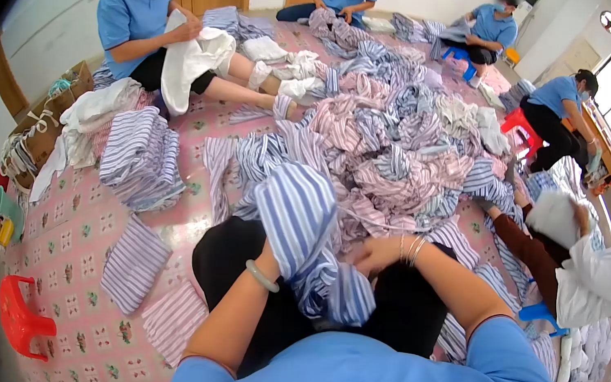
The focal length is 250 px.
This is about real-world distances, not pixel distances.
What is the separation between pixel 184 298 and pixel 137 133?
0.577 metres

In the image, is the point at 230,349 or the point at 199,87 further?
the point at 199,87

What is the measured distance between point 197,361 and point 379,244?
0.363 metres

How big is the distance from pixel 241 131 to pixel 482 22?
2.142m

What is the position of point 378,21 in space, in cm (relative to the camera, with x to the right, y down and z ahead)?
(59.9, -155.7, 182.1)

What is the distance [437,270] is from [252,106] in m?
1.019

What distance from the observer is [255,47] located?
132.2cm

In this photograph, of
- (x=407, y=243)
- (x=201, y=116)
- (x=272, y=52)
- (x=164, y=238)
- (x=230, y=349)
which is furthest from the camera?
(x=272, y=52)

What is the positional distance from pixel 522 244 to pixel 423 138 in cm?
69.6

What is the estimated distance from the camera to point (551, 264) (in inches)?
25.88

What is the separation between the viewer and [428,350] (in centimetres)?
43.9

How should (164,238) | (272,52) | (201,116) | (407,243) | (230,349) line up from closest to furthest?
(230,349)
(407,243)
(164,238)
(201,116)
(272,52)

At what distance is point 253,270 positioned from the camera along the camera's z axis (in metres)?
0.363

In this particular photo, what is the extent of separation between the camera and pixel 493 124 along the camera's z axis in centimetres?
106.6

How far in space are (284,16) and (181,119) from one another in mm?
1221

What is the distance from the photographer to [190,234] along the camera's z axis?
0.848 metres

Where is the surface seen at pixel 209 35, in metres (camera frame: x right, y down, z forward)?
(-0.452, -0.704, 0.911)

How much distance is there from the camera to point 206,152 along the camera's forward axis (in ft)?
3.282

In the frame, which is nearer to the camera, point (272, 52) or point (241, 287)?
point (241, 287)

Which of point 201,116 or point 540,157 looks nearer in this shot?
point 201,116

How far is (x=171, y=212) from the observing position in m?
0.879

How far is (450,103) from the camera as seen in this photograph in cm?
105.3

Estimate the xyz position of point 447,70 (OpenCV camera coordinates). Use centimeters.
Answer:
(119.5, -108.9, 174.6)
